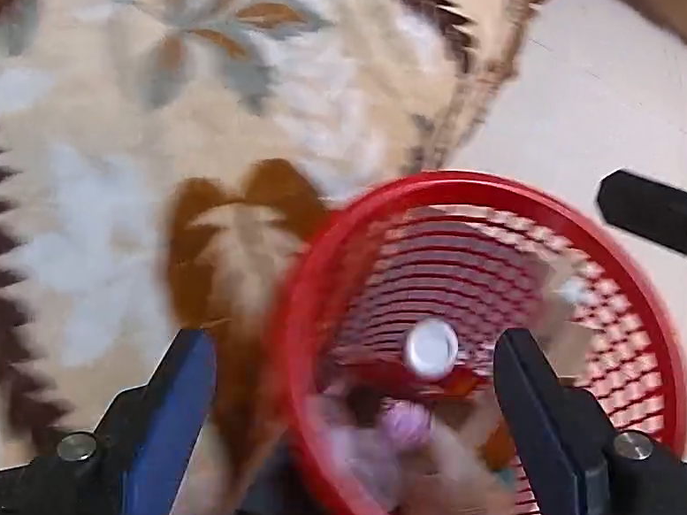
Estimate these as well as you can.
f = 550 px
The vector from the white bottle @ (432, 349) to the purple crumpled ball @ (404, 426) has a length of 2 inches.
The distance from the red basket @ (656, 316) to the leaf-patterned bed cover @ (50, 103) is 14 inches.
